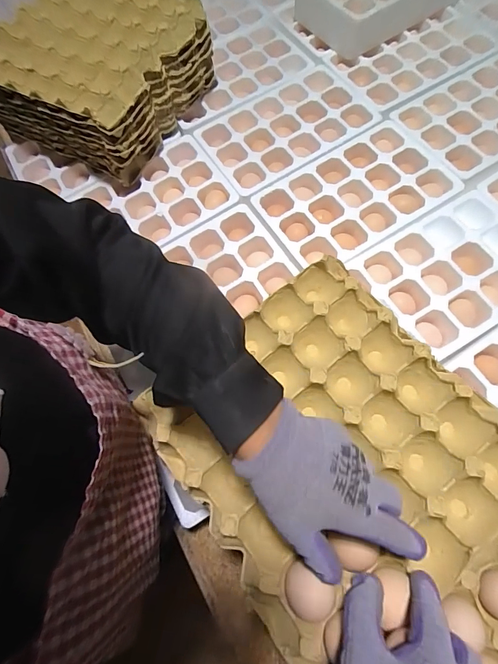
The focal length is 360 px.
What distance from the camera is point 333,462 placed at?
260 millimetres

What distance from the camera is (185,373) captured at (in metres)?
0.253

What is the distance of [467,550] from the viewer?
0.318 m

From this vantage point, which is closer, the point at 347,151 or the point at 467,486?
the point at 467,486

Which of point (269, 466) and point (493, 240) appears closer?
point (269, 466)

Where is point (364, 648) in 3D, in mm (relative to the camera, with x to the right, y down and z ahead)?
(73, 200, 248)

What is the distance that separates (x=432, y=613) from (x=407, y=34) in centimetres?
90.3

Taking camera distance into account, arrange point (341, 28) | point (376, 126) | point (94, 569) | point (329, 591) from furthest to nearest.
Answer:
1. point (341, 28)
2. point (376, 126)
3. point (329, 591)
4. point (94, 569)

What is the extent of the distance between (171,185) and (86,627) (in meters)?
0.601

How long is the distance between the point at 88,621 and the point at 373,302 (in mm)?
369

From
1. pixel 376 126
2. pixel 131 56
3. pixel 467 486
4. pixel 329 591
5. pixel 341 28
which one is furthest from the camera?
pixel 341 28

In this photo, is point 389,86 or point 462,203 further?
point 389,86

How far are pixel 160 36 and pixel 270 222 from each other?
0.340 metres

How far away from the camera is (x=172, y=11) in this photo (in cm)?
55.8

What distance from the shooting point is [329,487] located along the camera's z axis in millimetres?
252

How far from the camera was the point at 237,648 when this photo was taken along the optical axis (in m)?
0.459

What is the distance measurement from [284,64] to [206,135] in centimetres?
23.6

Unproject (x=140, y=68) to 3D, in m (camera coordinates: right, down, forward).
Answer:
(-0.164, -0.398, 0.517)

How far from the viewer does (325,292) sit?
17.05 inches

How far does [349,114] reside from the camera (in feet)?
2.094

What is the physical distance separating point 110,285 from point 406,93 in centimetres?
67.8

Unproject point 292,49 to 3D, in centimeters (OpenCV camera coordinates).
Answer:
(9.0, -57.9, 70.7)

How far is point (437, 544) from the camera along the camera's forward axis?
342 mm
